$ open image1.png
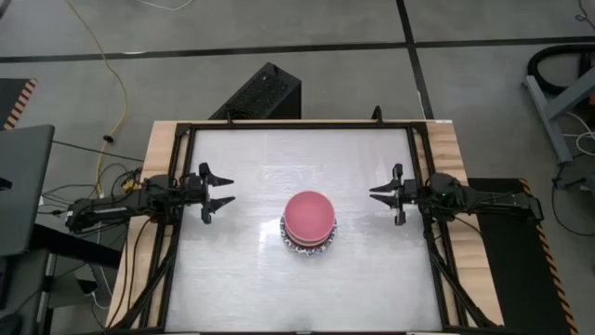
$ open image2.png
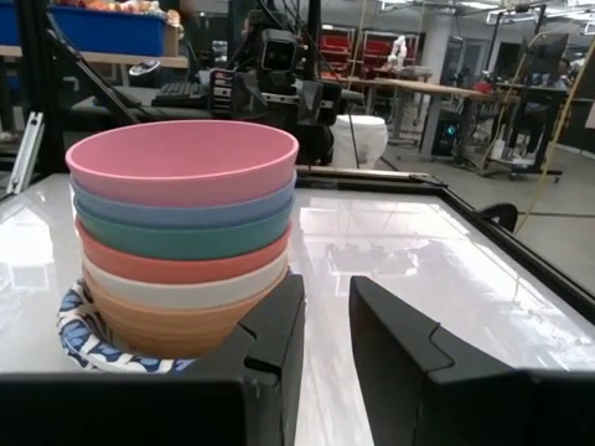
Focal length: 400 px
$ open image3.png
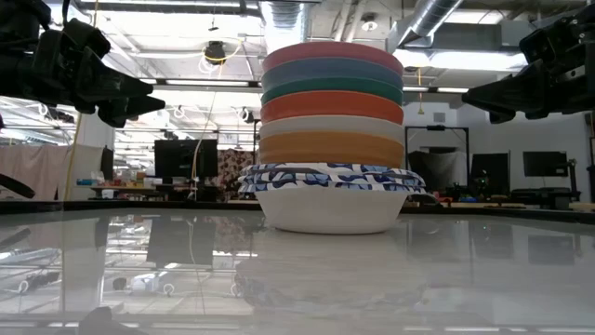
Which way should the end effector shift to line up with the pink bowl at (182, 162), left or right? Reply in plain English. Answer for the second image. I'm going with left.
